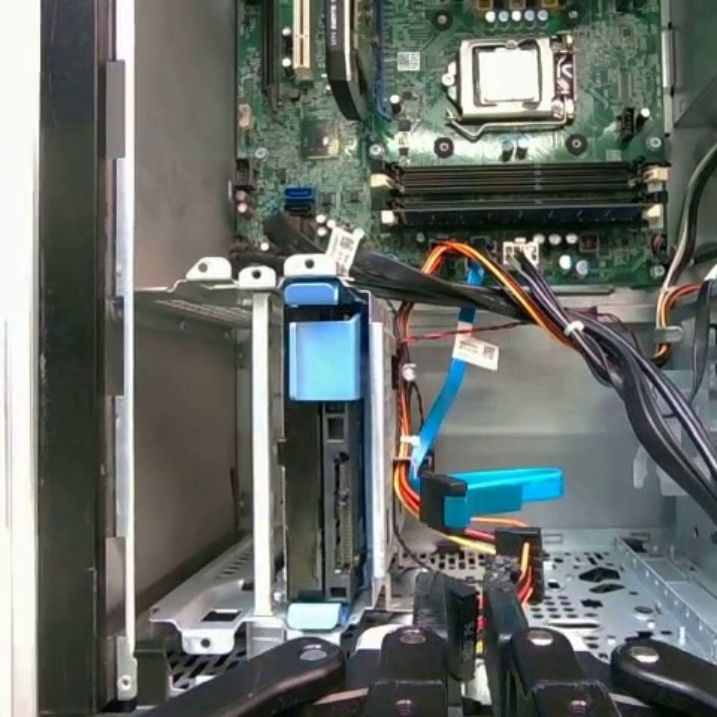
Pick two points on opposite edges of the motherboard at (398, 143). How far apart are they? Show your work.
Actual size ~ 24.2 cm
Edge pixels: (238, 143), (665, 143)
Size in pixels = 665 - 238 = 427 px
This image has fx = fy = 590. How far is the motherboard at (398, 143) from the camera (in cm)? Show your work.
Distance = focal length * actual size / size in pixels = 590 * 24.2 / 427 = 33.4 cm
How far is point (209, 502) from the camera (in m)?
0.296
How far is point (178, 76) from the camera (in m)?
0.271
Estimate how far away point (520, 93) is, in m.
0.329
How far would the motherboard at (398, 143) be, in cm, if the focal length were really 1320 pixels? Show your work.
Distance = focal length * actual size / size in pixels = 1320 * 24.2 / 427 = 74.8 cm
